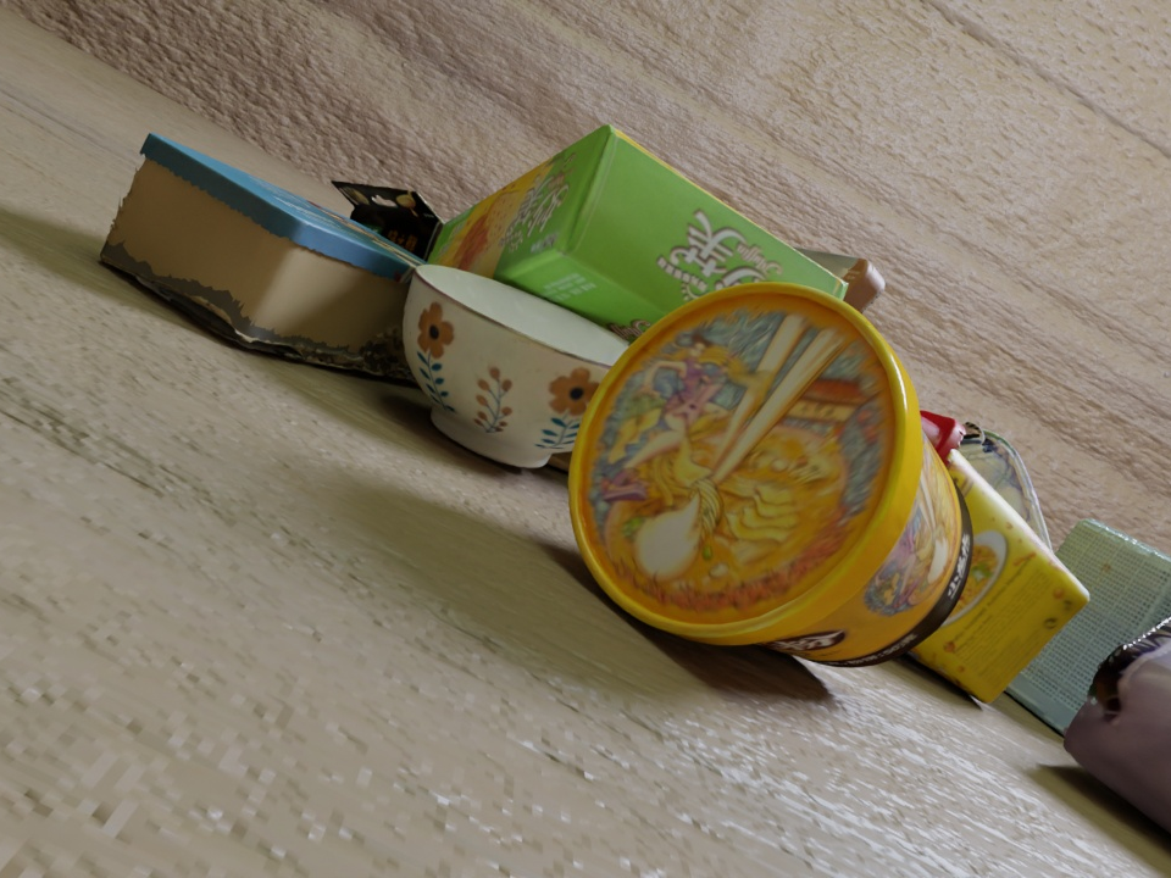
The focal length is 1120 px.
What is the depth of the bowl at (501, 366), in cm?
48.9
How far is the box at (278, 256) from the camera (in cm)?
49.5
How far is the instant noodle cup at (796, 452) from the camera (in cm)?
39.2
